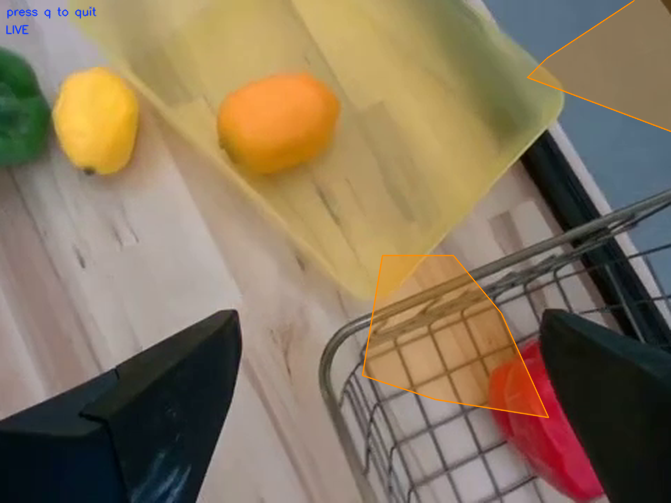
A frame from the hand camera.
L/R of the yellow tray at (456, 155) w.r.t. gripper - Right.
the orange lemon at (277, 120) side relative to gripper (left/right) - Left.
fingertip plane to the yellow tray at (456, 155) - 24.5 centimeters.
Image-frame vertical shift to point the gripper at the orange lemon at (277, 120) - Up.
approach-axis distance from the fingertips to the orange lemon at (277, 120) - 18.7 centimeters.
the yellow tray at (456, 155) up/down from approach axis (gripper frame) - Up: 0.7 centimeters.
